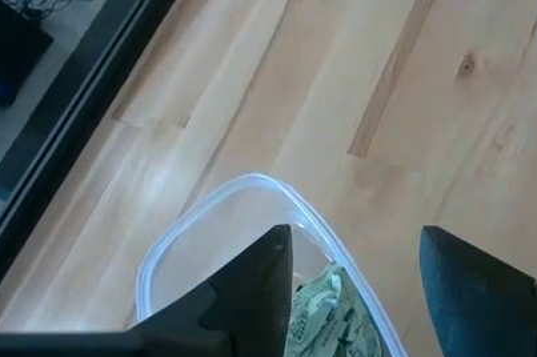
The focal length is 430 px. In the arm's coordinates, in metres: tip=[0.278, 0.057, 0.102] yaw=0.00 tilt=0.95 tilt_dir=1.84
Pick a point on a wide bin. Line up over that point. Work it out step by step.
Wide bin: pixel (201, 225)
Going straight down, the gripper lands at: (421, 324)
Gap right in the image: about -0.125 m
Gap up in the image: about 0.067 m
Image right, in the arm's axes = (cos(yaw), sin(yaw)) = (cos(0.00), sin(0.00)) = (1.000, 0.000)
Image up, in the arm's axes = (-sin(yaw), cos(yaw)) = (0.000, 1.000)
Move = gap right * image right + gap up * image up = -0.125 * (1.000, 0.000) + 0.067 * (0.000, 1.000) = (-0.125, 0.067) m
New position = tip + move = (0.278, 0.057) + (-0.125, 0.067) = (0.153, 0.124) m
Distance to move = sqrt((-0.125)^2 + 0.067^2) = 0.142 m
Lined up before moving (within 0.02 m)? 0.142 >= 0.02, so no
